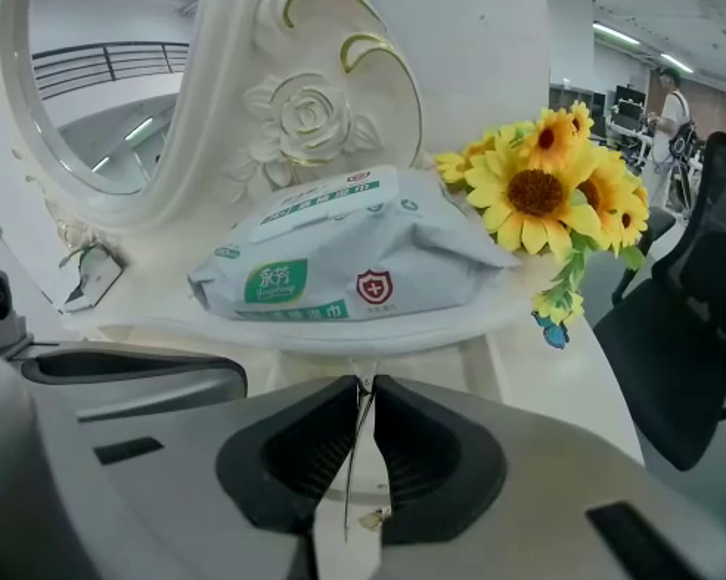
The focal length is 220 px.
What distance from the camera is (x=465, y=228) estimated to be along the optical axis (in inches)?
3.86

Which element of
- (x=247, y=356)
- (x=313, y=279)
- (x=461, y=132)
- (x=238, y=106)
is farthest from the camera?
(x=247, y=356)

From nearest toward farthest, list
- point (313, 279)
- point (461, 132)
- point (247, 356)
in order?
point (313, 279) < point (461, 132) < point (247, 356)

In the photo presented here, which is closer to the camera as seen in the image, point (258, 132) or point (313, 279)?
point (313, 279)

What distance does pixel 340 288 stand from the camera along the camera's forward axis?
0.111m

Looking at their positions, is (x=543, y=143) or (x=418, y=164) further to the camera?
(x=418, y=164)

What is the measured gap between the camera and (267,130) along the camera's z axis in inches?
6.00

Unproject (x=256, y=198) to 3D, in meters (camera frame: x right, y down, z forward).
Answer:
(-0.108, -0.090, 0.199)

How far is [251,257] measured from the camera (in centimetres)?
11.3

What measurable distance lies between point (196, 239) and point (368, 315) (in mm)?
252

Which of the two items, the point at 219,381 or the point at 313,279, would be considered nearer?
the point at 219,381

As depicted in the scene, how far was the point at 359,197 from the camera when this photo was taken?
0.110m

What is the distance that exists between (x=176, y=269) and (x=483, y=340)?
0.335m

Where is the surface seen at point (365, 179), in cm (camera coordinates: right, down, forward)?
(0.1, -6.7, 12.5)

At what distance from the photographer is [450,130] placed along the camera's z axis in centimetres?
17.3

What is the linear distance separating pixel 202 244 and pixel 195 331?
13.9 cm

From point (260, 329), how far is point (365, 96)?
18.3 cm

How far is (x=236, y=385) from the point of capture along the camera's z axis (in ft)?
0.277

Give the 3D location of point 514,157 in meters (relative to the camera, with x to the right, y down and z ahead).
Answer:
(0.096, -0.082, 0.110)

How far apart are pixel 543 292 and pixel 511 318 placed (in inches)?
1.12

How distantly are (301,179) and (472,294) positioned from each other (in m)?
0.164

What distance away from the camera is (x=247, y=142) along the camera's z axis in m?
0.160

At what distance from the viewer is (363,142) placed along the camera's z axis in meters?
0.154
